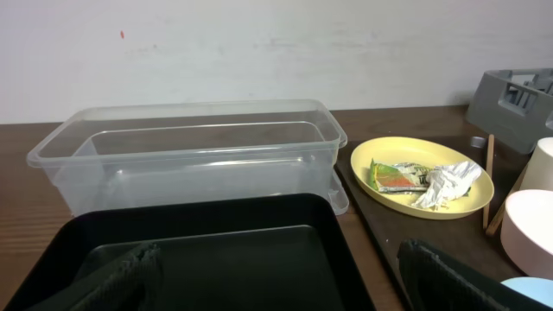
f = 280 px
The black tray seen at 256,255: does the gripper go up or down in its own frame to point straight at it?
Down.
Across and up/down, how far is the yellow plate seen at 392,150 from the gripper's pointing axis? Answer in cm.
19.0 cm to the right; 12.5 cm down.
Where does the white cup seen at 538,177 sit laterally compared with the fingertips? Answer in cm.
29.8 cm to the right.
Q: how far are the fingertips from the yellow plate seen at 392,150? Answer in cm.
About 42.0 cm.
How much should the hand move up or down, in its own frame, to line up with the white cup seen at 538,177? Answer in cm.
9.0 cm down.
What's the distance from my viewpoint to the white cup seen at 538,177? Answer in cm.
About 31.8 cm.
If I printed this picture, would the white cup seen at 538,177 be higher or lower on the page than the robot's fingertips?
Higher.
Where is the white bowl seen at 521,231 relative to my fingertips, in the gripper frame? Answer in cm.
22.3 cm to the right; 10.2 cm down; 12.8 cm forward.
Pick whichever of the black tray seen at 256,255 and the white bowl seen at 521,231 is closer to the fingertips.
The black tray.
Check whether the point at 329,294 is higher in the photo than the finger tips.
No.
